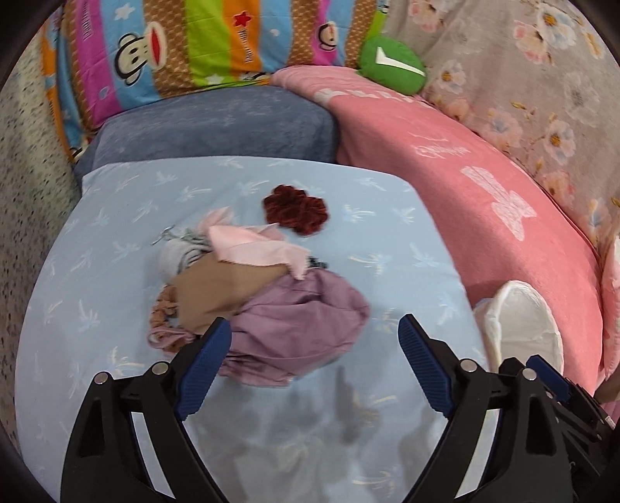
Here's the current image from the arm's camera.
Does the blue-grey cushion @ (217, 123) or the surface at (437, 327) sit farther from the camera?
The blue-grey cushion @ (217, 123).
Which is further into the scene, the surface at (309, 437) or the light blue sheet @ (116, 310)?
The light blue sheet @ (116, 310).
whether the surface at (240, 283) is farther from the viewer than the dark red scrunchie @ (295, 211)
No.
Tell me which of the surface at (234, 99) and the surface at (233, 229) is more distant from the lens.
The surface at (234, 99).
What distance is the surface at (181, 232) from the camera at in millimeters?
272mm.
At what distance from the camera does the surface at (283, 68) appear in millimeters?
765mm.
